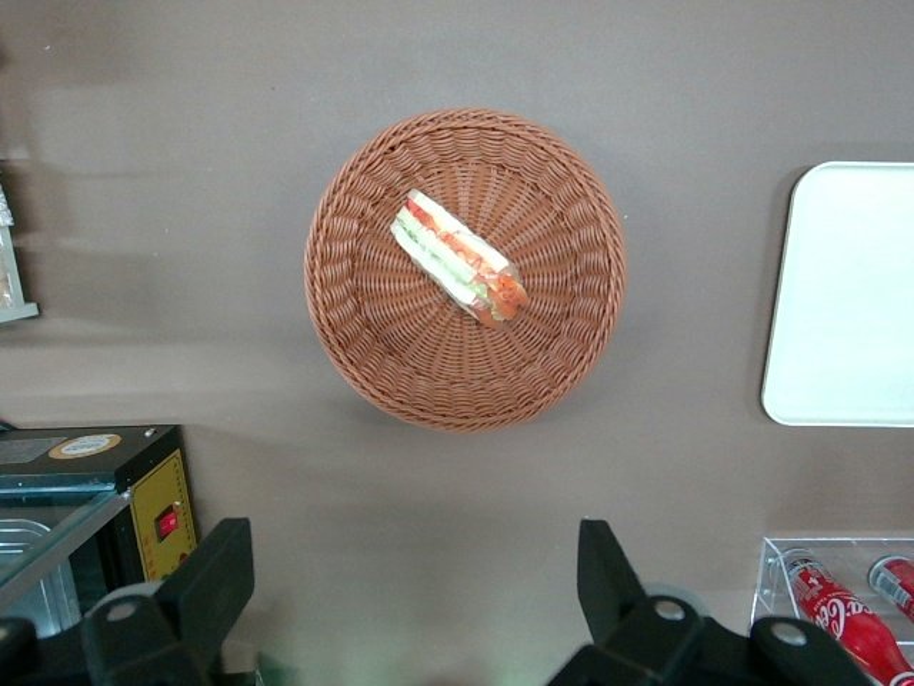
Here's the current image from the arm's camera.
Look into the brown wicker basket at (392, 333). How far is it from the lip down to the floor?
4.1 cm
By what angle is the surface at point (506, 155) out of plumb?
35°
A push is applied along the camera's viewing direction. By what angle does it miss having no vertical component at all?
77°
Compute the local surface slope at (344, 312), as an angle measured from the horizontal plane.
60°
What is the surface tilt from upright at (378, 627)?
90°
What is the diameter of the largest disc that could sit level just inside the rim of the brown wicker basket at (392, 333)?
27.4 cm
